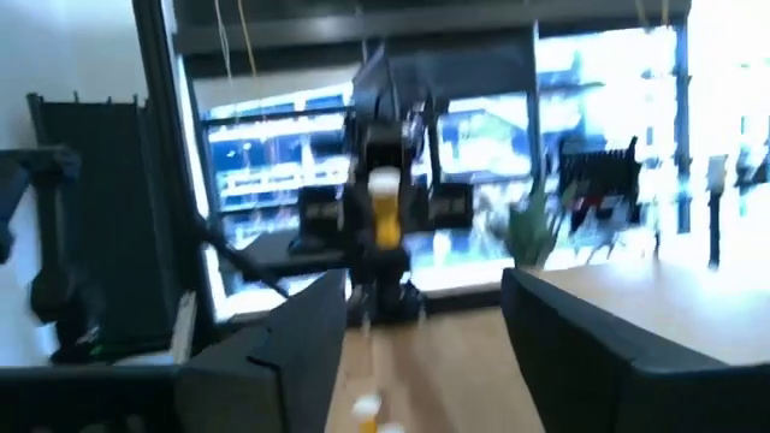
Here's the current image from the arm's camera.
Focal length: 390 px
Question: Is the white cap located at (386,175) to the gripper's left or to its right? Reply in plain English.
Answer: left

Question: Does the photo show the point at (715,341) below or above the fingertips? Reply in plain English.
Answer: The point at (715,341) appears below the fingertips in the photo.

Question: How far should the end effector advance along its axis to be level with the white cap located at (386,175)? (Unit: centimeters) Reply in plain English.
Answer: The white cap located at (386,175) is 32.1 centimetres ahead.

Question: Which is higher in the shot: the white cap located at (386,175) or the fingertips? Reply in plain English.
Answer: In the shot, the white cap located at (386,175) appears higher than the fingertips.

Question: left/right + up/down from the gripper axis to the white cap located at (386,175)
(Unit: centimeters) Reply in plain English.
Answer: To center the white cap located at (386,175) on the tool axis, the gripper moves 1.9 centimetres to the left and 5.0 centimetres down.

